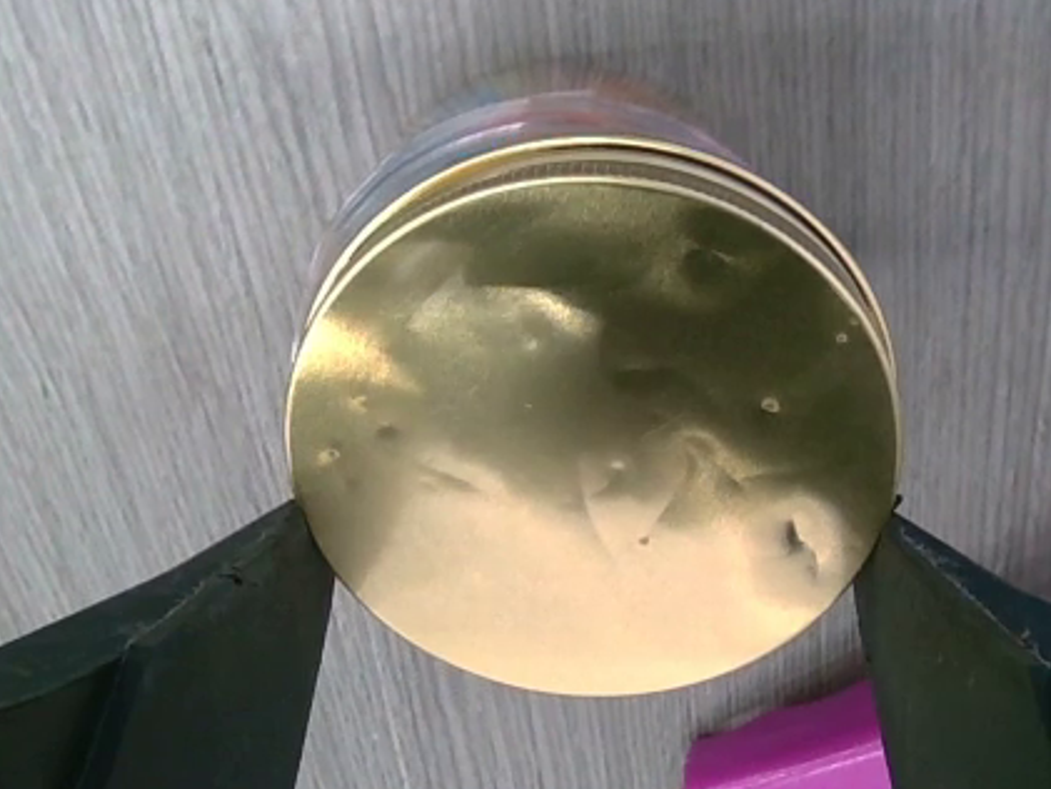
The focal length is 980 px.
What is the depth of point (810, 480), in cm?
12.8
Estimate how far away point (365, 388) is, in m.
0.122
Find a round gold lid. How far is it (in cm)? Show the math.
Position in the image: (597, 423)
Edge pixels: (288, 420), (894, 420)
Apparent size = 894 − 288 = 606 px
Real size ≈ 7.8 cm
Distance = focal length × real size / apparent size = 980 × 7.8 / 606 = 12.6 cm
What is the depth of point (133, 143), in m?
0.185
